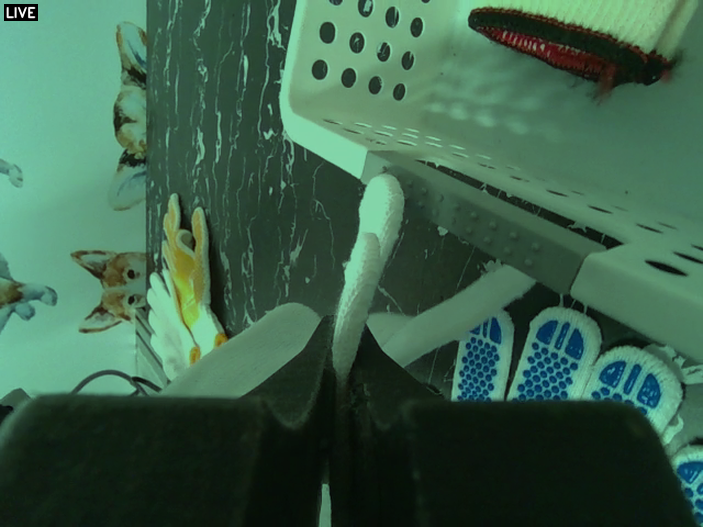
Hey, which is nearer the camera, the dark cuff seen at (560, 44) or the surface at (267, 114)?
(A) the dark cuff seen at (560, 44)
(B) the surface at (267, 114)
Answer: (A)
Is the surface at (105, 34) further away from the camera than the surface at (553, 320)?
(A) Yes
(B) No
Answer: (A)
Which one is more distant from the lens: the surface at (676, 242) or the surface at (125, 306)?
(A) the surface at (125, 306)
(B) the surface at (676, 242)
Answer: (A)
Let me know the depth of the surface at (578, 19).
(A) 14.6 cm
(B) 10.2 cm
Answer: (A)
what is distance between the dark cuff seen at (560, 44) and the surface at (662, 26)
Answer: 3.0 cm.
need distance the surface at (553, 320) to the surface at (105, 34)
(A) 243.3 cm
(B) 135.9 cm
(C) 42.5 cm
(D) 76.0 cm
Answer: (D)
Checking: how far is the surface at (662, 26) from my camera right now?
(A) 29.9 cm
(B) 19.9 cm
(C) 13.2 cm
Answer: (C)
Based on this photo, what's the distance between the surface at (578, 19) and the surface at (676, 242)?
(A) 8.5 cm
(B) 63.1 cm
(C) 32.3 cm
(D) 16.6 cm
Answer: (A)
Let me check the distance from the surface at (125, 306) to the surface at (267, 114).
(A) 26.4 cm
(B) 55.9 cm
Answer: (B)
